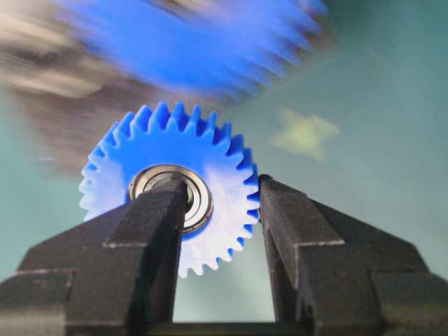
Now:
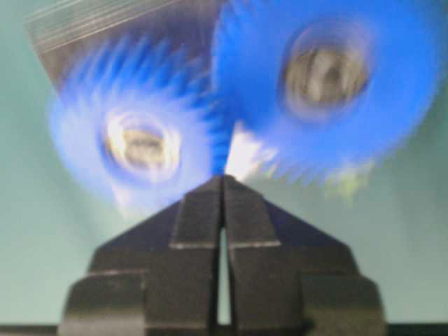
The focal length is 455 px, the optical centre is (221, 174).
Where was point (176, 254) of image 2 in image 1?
on the gripper
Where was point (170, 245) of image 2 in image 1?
on the gripper
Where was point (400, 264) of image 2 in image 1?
hidden
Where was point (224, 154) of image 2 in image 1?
moved
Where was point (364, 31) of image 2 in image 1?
out of view
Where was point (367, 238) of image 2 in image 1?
hidden
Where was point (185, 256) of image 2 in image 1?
on the gripper
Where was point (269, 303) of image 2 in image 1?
on the gripper
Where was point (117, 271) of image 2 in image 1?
on the gripper
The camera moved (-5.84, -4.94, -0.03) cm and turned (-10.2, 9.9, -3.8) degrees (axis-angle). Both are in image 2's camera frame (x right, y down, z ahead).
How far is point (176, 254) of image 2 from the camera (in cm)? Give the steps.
In image 1: it moves with the camera, so can't triangulate
Depth by eye ≈ 8.9 cm
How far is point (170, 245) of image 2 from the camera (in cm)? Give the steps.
In image 1: it moves with the camera, so can't triangulate
Depth by eye ≈ 9.3 cm
